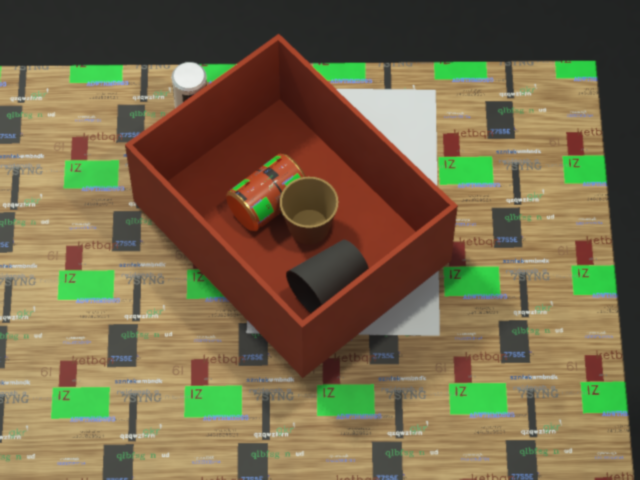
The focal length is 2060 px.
> Depth reading at the can at pixel column 263, row 192, in feet? Use a full sentence.
The range from the camera to the can at pixel column 263, row 192 is 10.2ft.
> How far does the cup at pixel column 309, row 208 lie from the point of view of this shot, in feet? Use a full sentence.
In this image, the depth of the cup at pixel column 309, row 208 is roughly 10.4ft.
> Is it the case that the spot at pixel column 268, row 302 is closer to the camera than the spot at pixel column 395, row 32? Write 1 for yes and 0 for no.
1
> Tell me if the spot at pixel column 271, row 227 is farther away than the spot at pixel column 629, row 409. Write 1 for yes and 0 for no.
0
> Which one is deeper in the image, the spot at pixel column 539, row 35 or the spot at pixel column 369, row 302? Use a full sentence.
Between the spot at pixel column 369, row 302 and the spot at pixel column 539, row 35, the object deeper in the scene is the spot at pixel column 539, row 35.
> How far into the scene is the spot at pixel column 337, row 331, counting from the camera, in feet? Use a full sentence.
The depth of the spot at pixel column 337, row 331 is 9.9ft.
